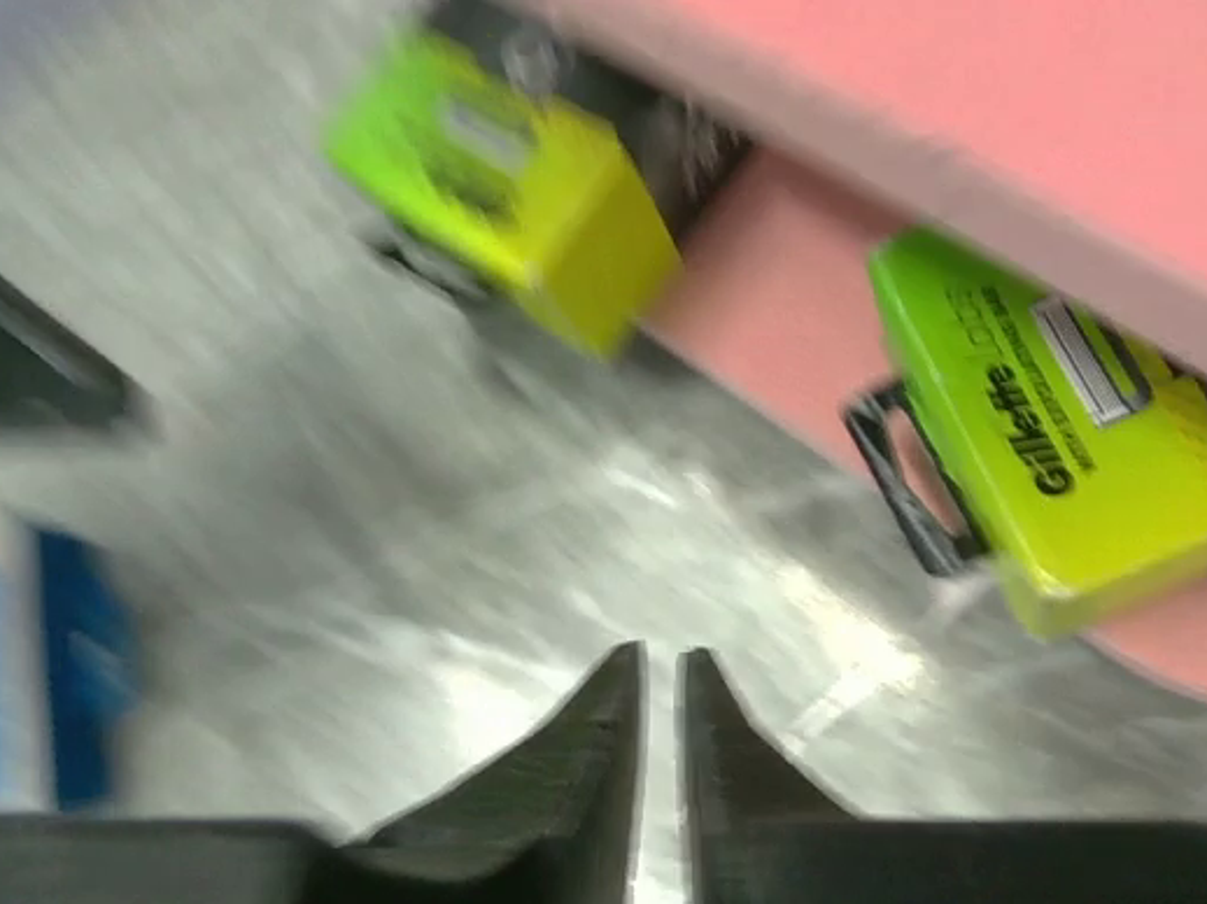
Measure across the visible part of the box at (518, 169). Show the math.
Physical size ~ 11.1 cm
Opposite edges: (367, 81), (680, 263)
Apparent size = sqrt((680 - 367)**2 + (263 - 81)**2) = 362 px
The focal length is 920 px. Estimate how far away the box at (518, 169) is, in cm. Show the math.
Depth = focal length * physical size / apparent size = 920 * 11.1 / 362 = 28.2 cm
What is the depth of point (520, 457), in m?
0.332
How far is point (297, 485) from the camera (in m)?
0.354
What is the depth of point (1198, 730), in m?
0.256
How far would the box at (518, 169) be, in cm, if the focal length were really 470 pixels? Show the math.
Depth = focal length * physical size / apparent size = 470 * 11.1 / 362 = 14.4 cm
